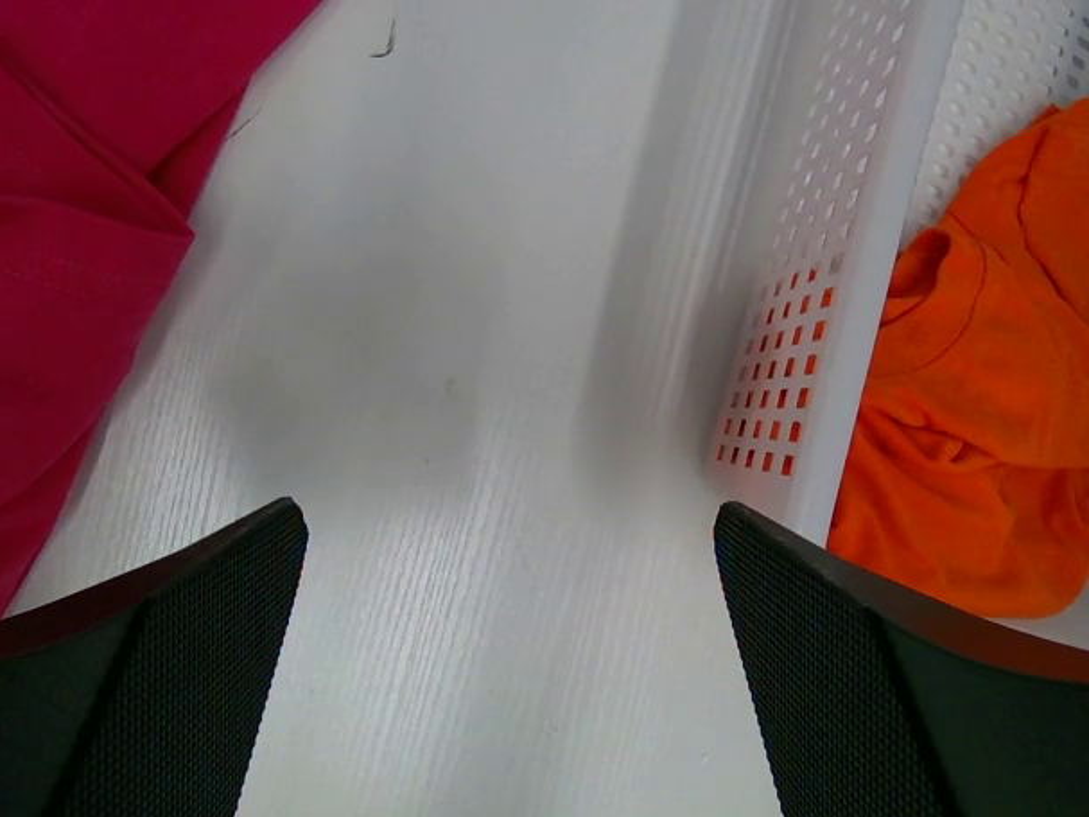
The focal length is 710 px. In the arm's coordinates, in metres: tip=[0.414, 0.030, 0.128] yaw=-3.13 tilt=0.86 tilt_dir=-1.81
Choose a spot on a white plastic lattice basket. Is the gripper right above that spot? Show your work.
White plastic lattice basket: pixel (928, 81)
Where the gripper would land: (423, 462)
Error right in the image ≈ 0.113 m
Error up in the image ≈ 0.107 m
Image right, in the arm's axes = (cos(yaw), sin(yaw)) = (cos(-3.13), sin(-3.13)) = (-1.000, -0.012)
Image up, in the arm's axes = (-sin(yaw), cos(yaw)) = (0.012, -1.000)
Move = error right × image right + error up × image up = 0.113 × (-1.000, -0.012) + 0.107 × (0.012, -1.000) = (-0.112, -0.108) m
Goal = tip + move = (0.414, 0.030) + (-0.112, -0.108) = (0.302, -0.078) m
Distance to move = √((-0.112)² + (-0.108)²) = 0.156 m
Lined up (within 0.02 m)? 0.156 ≥ 0.02, so no
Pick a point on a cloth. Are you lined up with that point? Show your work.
Cloth: pixel (964, 503)
Where the gripper would land: (423, 462)
Error right in the image ≈ 0.187 m
Error up in the image ≈ -0.012 m
Image right, in the arm's axes = (cos(yaw), sin(yaw)) = (cos(-3.13), sin(-3.13)) = (-1.000, -0.012)
Image up, in the arm's axes = (-sin(yaw), cos(yaw)) = (0.012, -1.000)
Move = error right × image right + error up × image up = 0.187 × (-1.000, -0.012) + (-0.012) × (0.012, -1.000) = (-0.187, 0.010) m
Goal = tip + move = (0.414, 0.030) + (-0.187, 0.010) = (0.227, 0.040) m
Distance to move = √((-0.187)² + 0.010²) = 0.187 m
Lined up (within 0.02 m)? 0.187 ≥ 0.02, so no
